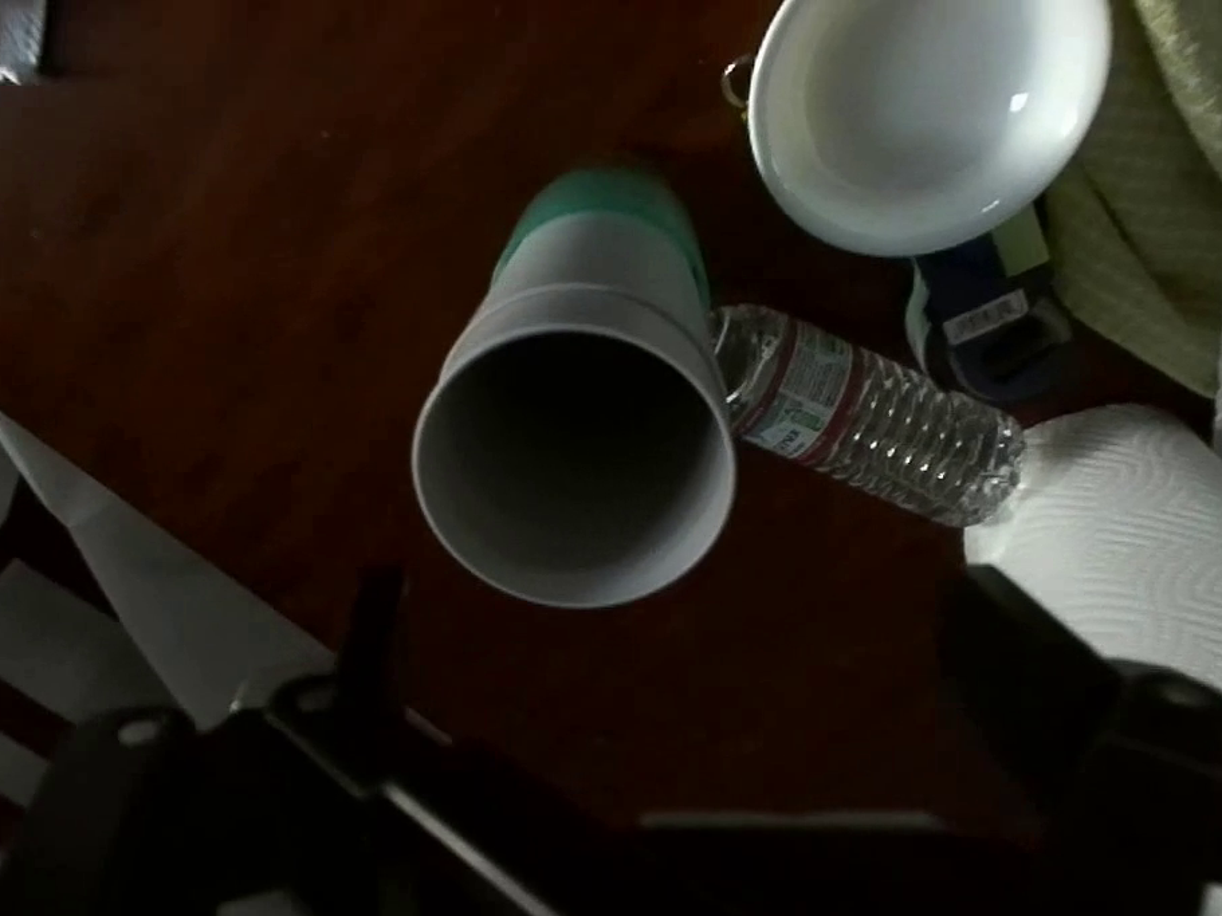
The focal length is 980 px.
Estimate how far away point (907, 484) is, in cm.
50.0
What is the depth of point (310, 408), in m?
0.581
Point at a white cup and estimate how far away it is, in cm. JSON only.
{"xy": [619, 534], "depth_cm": 32.9}
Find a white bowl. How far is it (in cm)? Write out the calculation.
Location: (922, 98)
Edge pixels: (750, 128), (1087, 128)
Span in pixels = 1087 - 750 = 337 px
True span: about 13.2 cm
Depth = focal length * true span / span in pixels = 980 * 13.2 / 337 = 38.4 cm
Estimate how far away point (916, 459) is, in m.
0.489
